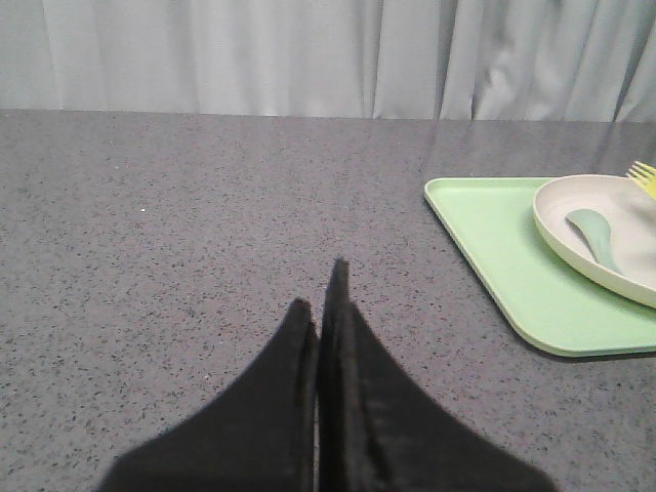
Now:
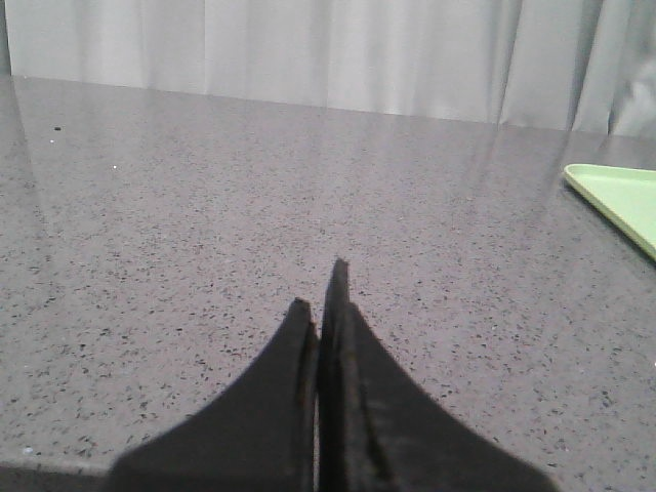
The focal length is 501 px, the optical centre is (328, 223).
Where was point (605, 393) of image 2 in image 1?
hidden
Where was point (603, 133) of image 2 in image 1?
[467, 120]
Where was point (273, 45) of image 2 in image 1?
[130, 52]
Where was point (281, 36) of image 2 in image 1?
[138, 42]
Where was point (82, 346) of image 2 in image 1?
out of view
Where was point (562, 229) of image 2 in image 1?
[418, 266]
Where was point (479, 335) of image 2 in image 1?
hidden
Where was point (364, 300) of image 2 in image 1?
hidden
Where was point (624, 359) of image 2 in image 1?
hidden
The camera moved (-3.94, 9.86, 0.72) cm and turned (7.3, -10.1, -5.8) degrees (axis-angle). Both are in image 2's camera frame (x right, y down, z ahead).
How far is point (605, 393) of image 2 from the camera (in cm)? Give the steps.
Match in image 1: hidden, so can't triangulate
Depth by eye ≈ 23.1 cm
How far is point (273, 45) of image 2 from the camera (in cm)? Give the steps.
Match in image 1: (130, 52)
Lens distortion: small
Corrected for the turn = (130, 52) rotated by (-7.3, 10.1, 5.8) degrees = (245, 114)
Disparity in y = 114 − 45 = 69 px
Pixels from centre = 114 − 223 = -109 px
Depth = (focal length × move down − pixels from centre × move ahead) ÷ disparity = (501 × 9.86 − (-109) × 0.72) ÷ 69 = (4939.86 − (-78.48)) ÷ 69 = 5018.34 ÷ 69 = 72.7 cm
